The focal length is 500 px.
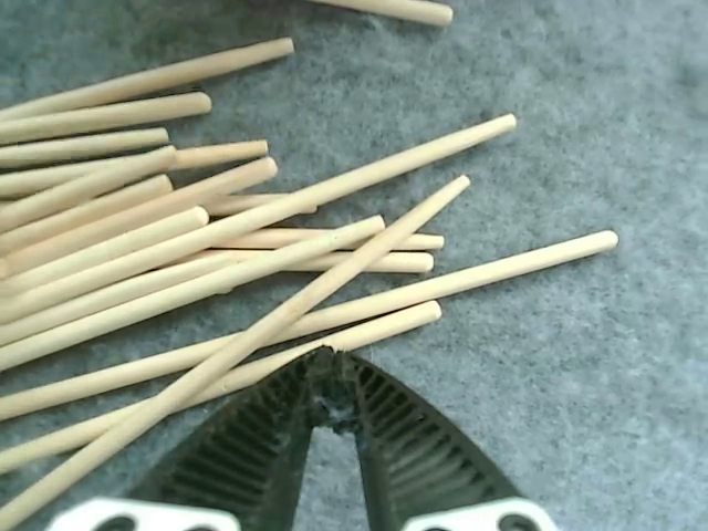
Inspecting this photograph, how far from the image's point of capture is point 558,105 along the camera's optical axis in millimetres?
158

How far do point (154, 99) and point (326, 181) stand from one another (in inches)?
2.24

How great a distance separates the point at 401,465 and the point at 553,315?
0.264ft

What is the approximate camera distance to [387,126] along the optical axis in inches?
5.94

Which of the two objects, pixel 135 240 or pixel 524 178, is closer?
pixel 135 240

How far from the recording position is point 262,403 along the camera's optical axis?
0.336ft

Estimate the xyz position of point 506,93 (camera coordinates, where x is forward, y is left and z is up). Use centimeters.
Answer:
(15.7, -4.4, 5.4)

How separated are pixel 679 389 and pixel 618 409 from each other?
0.066 ft

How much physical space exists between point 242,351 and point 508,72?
0.383 ft

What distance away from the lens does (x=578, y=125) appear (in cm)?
15.7

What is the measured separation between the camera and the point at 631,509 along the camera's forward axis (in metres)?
0.140

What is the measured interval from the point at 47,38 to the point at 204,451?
0.131 meters

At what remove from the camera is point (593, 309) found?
0.486 ft

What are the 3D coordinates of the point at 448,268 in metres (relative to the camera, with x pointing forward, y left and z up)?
(0.146, -0.024, -0.001)

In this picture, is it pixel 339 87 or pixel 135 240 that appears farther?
pixel 339 87

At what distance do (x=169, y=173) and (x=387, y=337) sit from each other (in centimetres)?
7.7

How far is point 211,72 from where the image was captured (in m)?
0.145

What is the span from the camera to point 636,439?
14.3 centimetres

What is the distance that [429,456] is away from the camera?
0.290 ft

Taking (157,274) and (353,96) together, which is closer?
(157,274)

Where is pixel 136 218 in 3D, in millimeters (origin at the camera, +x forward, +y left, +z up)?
(130, 60, 12)
